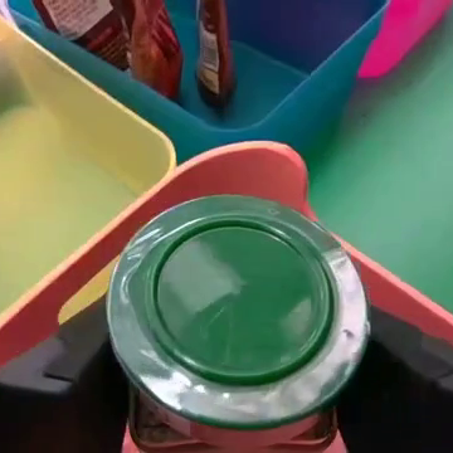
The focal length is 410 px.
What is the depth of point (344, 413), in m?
0.082
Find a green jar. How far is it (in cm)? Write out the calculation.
Pixel: (239, 327)
Endpoints: (146, 226), (328, 408)
Size in the image = sqrt((328 - 146)**2 + (408 - 226)**2) = 257 px
Actual size ~ 4.3 cm
Depth = focal length * actual size / size in the image = 410 * 4.3 / 257 = 6.9 cm
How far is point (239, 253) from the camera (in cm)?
7.3
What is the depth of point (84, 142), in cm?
25.1
